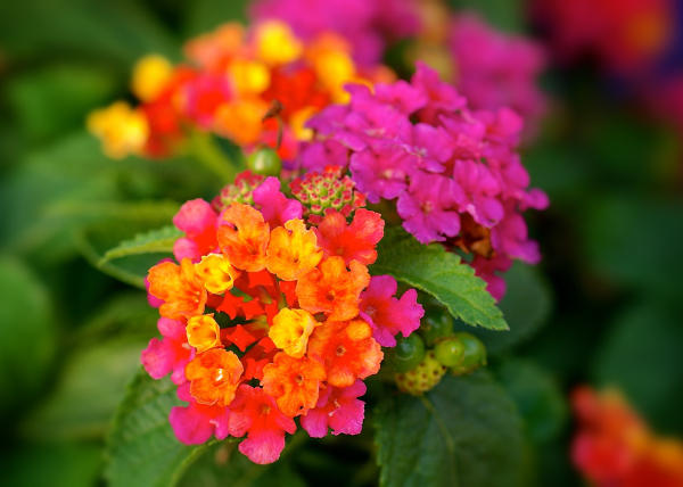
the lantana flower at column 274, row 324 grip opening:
0.030 meters
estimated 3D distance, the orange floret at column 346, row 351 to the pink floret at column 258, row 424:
0.012 meters
